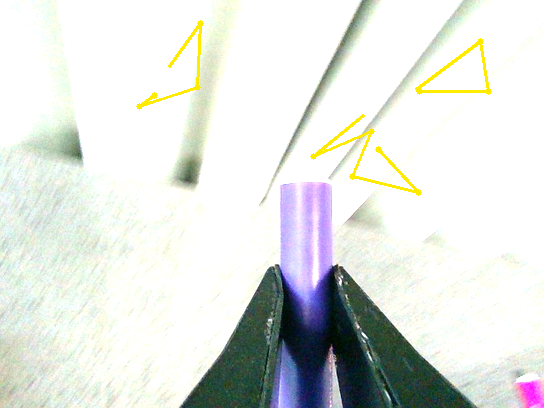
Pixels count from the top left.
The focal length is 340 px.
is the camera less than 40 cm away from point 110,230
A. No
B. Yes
B
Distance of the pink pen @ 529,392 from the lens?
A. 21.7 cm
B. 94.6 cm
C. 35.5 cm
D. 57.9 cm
C
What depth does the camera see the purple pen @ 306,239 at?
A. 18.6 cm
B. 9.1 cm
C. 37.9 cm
B
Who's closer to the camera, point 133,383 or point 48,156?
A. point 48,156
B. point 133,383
B
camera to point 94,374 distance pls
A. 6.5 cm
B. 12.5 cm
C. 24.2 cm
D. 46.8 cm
C
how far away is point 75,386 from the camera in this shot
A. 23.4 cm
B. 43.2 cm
A
